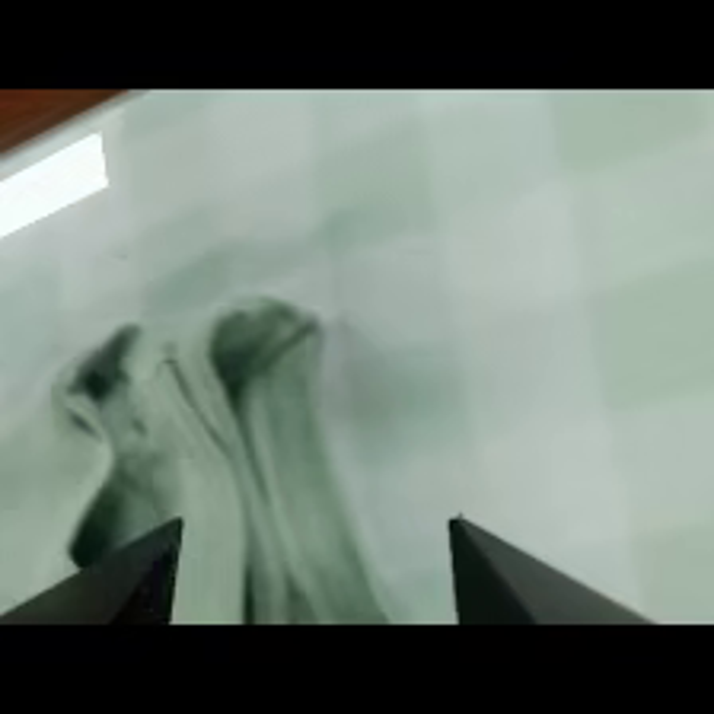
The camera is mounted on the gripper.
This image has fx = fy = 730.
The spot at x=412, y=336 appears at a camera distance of 26 centimetres.
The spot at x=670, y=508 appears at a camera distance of 22 centimetres.
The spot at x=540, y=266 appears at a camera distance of 24 centimetres.
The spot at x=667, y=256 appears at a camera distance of 23 centimetres.
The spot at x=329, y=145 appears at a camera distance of 28 centimetres.
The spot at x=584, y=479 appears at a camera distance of 23 centimetres.
